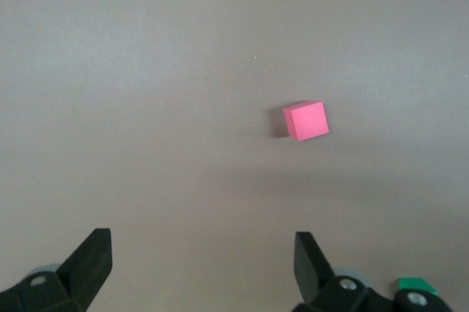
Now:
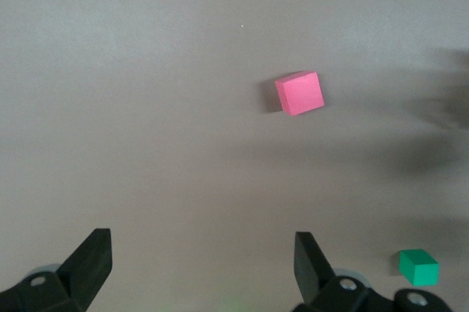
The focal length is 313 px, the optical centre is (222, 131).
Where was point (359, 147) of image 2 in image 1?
[360, 174]
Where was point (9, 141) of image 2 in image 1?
[29, 153]
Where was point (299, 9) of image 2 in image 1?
[307, 45]
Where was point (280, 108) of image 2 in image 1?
[287, 134]
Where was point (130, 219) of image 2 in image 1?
[138, 235]
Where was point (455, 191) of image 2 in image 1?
[452, 222]
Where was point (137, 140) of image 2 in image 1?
[151, 158]
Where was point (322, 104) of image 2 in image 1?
[326, 131]
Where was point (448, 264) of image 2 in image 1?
[447, 296]
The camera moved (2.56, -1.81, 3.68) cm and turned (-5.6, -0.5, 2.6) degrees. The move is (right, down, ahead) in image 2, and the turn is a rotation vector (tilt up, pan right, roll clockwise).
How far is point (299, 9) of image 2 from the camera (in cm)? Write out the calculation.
In image 1: (307, 45)
Lens distortion: small
Corrected for the turn = (307, 45) rotated by (5.6, 0.5, -2.6) degrees = (308, 7)
Disparity in x = 308 − 299 = 9 px, too small to triangulate
Estimated depth ≈ 54.9 cm
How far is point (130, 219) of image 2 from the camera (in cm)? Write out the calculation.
In image 1: (138, 235)
Lens distortion: small
Corrected for the turn = (138, 235) rotated by (5.6, 0.5, -2.6) degrees = (147, 205)
Disparity in x = 147 − 130 = 17 px
Pixels from centre = 147 − 222 = -75 px
Depth = (focal length × move right − pixels from centre × move ahead) ÷ disparity = (313 × 2.56 − (-75) × 3.68) ÷ 17 = (801.28 − (-276)) ÷ 17 = 1077.28 ÷ 17 = 63.4 cm
